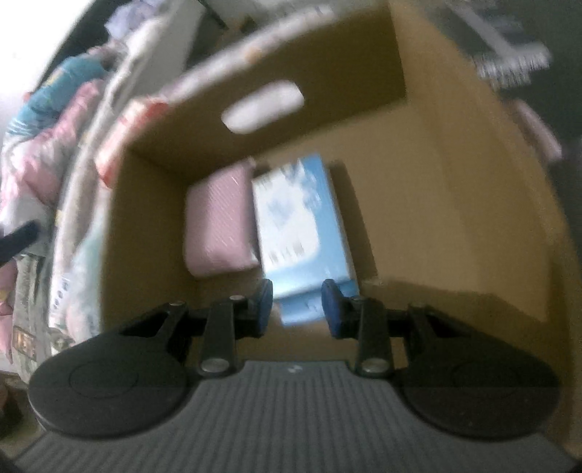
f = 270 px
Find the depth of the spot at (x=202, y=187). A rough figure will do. 26 cm
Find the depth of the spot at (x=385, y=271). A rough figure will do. 19 cm
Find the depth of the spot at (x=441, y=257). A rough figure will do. 17 cm
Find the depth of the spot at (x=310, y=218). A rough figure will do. 20 cm
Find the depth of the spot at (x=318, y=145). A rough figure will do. 24 cm
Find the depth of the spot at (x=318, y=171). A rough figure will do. 21 cm
